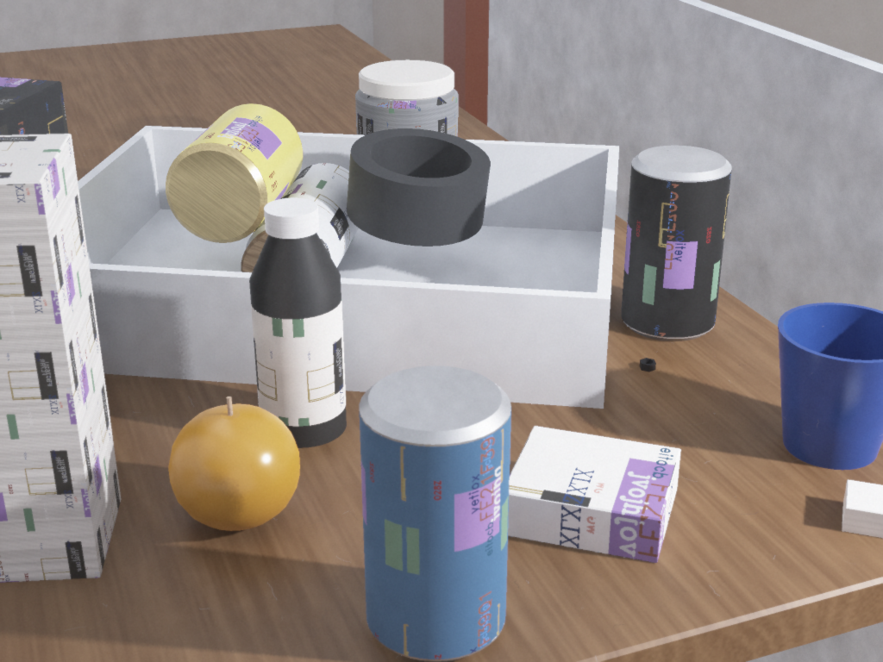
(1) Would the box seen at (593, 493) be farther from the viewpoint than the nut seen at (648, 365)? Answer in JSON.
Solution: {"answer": false}
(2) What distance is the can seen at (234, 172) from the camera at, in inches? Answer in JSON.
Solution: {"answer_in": 33.9}
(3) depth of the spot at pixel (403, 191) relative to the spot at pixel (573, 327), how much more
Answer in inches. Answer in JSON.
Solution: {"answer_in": 5.2}
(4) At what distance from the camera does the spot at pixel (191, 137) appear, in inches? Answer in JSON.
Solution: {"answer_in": 41.4}
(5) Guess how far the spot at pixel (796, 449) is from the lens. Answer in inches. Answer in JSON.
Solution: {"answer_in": 28.4}
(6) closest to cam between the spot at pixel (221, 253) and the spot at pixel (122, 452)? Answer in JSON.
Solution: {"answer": "spot at pixel (122, 452)"}
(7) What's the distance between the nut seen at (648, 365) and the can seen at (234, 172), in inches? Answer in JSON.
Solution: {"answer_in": 12.3}
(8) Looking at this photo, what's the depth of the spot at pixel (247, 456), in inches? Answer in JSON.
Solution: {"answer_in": 24.7}
